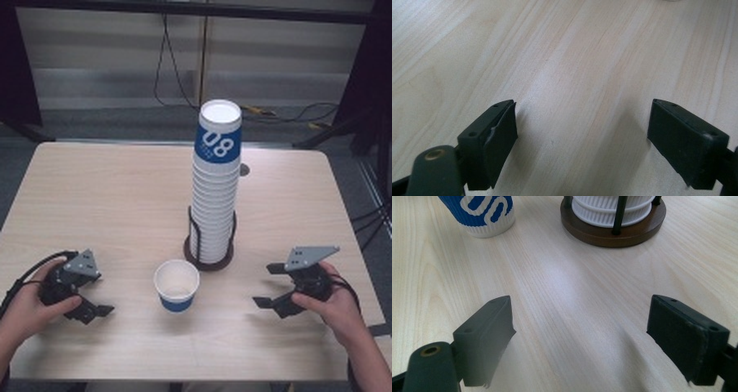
What's the spatial distance between the cup located at column 483, row 215 and the holder located at column 616, row 223?
a. 121 millimeters
b. 73 millimeters
a
Find the distance between pixel column 598, row 318 and the camera.
a. 20 millimeters
b. 131 millimeters
c. 37 millimeters
d. 70 millimeters
b
what is distance of the cup located at column 483, row 215 to the camera
a. 164 millimeters
b. 246 millimeters
a
Give me the direct distance from pixel column 495, row 343 to pixel column 563, row 244.
a. 124 millimeters
b. 205 millimeters
a
Camera distance of the holder located at column 616, row 223?
a. 149 millimeters
b. 105 millimeters
a
Let me know the depth of pixel column 580, row 304.
a. 138 millimeters
b. 82 millimeters
a
Is pixel column 495, row 343 or is pixel column 563, row 244 the farther one from the camera?
a. pixel column 495, row 343
b. pixel column 563, row 244
b
